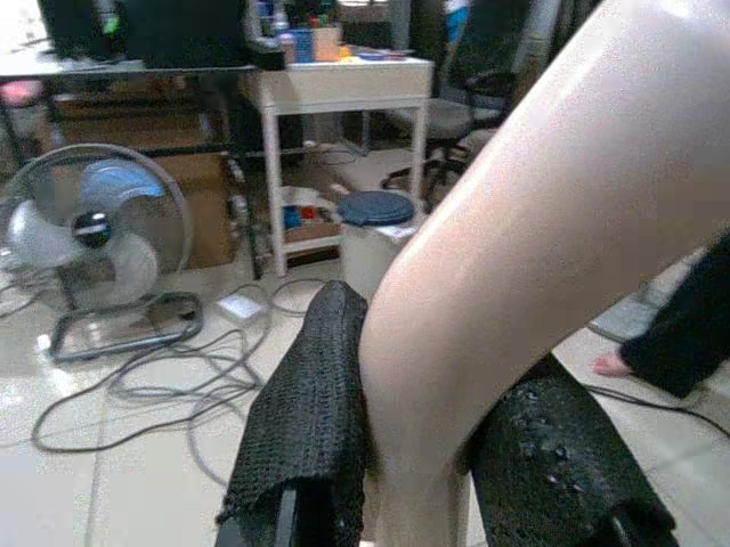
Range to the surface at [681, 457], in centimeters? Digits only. 94.1
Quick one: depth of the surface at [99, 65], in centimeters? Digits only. 113.4
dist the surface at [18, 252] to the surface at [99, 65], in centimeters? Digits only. 49.0
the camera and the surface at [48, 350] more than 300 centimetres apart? no
